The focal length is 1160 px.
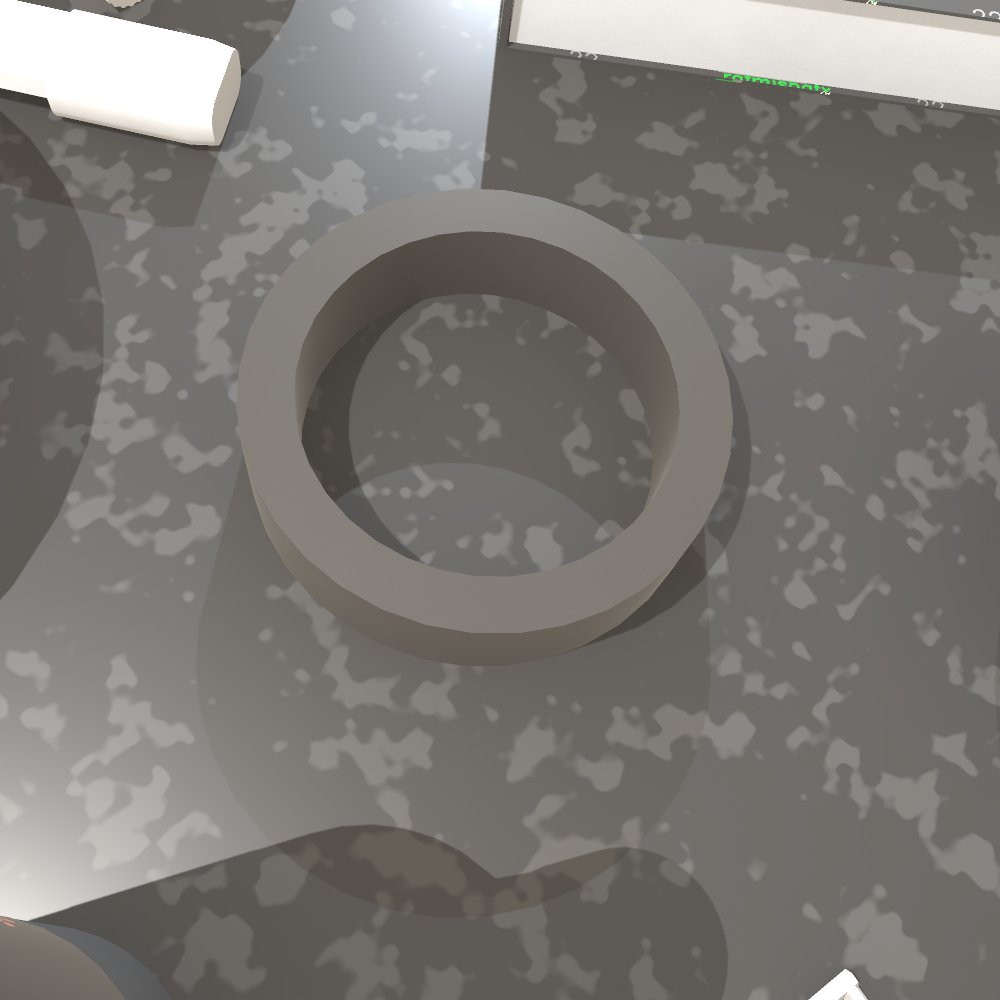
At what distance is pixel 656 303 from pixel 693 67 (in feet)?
0.297

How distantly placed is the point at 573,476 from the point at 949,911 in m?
0.113

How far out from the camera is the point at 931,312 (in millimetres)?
275

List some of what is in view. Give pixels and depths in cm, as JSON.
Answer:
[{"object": "plug", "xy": [120, 72], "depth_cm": 25.9}]

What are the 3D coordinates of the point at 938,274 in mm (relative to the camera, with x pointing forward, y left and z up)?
(279, -106, 54)

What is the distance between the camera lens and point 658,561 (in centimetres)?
21.7

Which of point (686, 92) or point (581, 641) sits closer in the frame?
point (581, 641)

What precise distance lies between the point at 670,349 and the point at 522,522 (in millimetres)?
47

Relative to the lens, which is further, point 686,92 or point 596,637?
point 686,92

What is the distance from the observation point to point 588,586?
0.214 metres

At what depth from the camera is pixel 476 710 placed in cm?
22.7

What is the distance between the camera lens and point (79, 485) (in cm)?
23.7

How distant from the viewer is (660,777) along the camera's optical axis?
8.90 inches

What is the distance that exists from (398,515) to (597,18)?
13.5 centimetres

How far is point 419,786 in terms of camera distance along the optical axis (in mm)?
221

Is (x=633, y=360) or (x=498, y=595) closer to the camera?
(x=498, y=595)

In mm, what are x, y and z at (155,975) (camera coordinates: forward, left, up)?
(204, 61, -84)

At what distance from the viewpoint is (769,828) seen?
0.737ft
